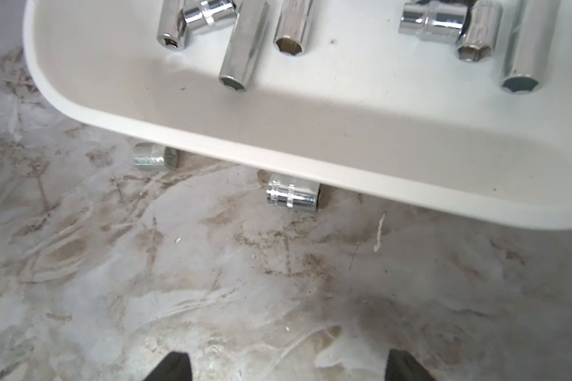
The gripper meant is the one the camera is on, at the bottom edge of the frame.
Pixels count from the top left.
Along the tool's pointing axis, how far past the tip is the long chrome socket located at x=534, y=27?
about 3.7 inches
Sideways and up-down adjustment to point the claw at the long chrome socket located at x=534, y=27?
4.3 inches right and 3.5 inches up
